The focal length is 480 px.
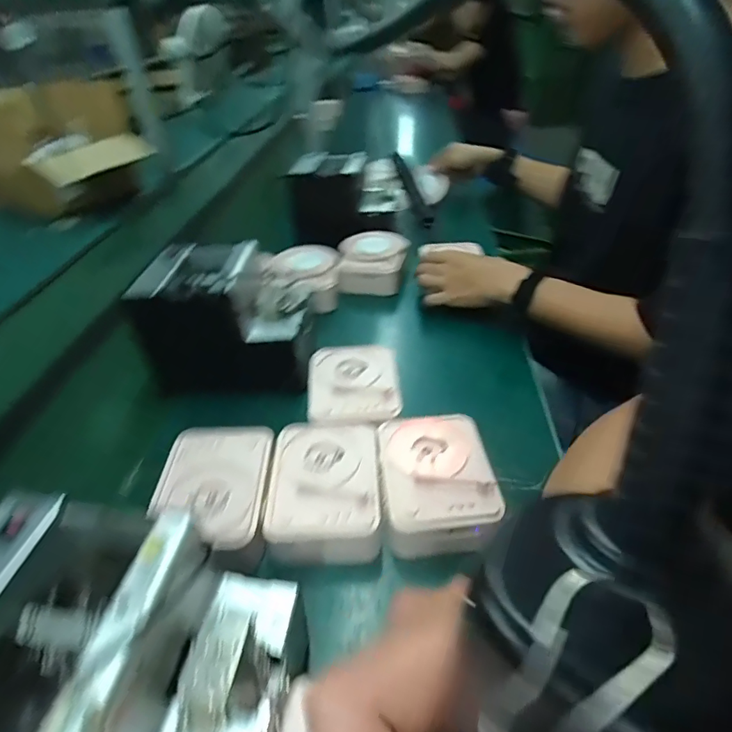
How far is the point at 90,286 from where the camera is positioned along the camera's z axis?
139.3 centimetres

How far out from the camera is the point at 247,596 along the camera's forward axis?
0.30 metres

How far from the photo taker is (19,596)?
10.43 inches

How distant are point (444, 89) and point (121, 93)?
1.50 meters

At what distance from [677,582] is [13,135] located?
5.517ft

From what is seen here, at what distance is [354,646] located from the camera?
1.180 feet

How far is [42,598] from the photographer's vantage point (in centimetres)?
27.5

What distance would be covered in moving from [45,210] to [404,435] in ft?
3.97

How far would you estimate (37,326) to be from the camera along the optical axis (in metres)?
1.34

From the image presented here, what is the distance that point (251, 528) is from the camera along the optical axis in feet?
1.29

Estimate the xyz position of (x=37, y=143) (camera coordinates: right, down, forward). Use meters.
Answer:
(-0.887, -0.602, 1.287)

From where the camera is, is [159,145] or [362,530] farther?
[159,145]

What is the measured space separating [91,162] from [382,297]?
88.4 cm

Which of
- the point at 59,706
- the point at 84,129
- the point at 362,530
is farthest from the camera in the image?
the point at 84,129

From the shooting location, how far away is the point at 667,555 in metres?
0.30

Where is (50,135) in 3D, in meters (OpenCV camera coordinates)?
(-0.867, -0.633, 1.309)

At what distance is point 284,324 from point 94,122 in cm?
120.2

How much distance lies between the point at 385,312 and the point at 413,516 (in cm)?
42.4

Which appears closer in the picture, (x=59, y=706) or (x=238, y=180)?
(x=59, y=706)

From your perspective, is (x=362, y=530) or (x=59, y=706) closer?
(x=59, y=706)

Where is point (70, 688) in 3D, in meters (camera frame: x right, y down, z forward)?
(-0.129, 0.142, 0.209)

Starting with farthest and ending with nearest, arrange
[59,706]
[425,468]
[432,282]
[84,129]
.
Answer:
1. [84,129]
2. [432,282]
3. [425,468]
4. [59,706]

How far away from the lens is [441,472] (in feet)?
1.39
